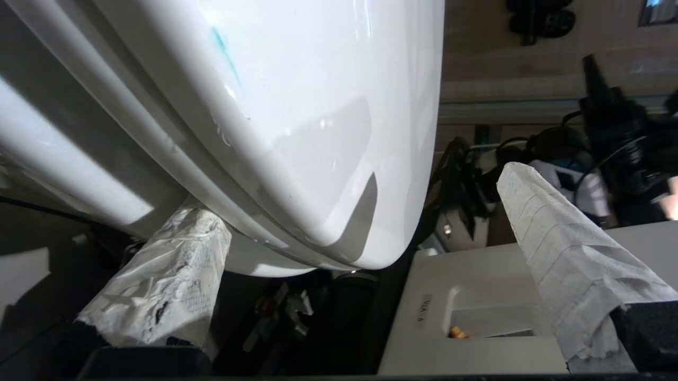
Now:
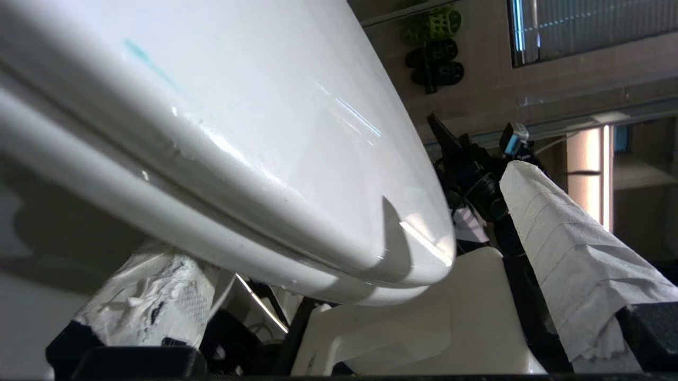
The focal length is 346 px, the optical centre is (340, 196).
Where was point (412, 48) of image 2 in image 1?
out of view
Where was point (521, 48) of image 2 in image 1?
[654, 3]
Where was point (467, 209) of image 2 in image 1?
[595, 176]
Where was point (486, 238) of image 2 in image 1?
[606, 212]
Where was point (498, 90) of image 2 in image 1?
[610, 51]
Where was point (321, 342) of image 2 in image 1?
[435, 287]
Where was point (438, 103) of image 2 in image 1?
[533, 57]
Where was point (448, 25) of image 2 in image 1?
out of view
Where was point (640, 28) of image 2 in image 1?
out of view
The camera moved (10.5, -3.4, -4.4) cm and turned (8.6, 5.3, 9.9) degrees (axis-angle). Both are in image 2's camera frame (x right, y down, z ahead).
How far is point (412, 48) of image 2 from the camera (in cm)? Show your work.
Match in image 1: out of view, so can't triangulate
Depth by eye ~ 148.6 cm
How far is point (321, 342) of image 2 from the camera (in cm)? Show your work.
Match in image 1: (435, 287)
Lens distortion: small
With the camera's turn undone = (435, 287) rotated by (-8.6, -5.3, -9.9) degrees = (424, 326)
Disparity in x = 424 - 321 = 103 px
Pixels from centre = 424 - 340 = 84 px
Depth = (focal length * move right - pixels from centre * move ahead) / disparity = (346 * 10.5 - 84 * (-4.4)) / 103 = (3633 - (-369.6)) / 103 = 4002.6 / 103 = 38.9 cm
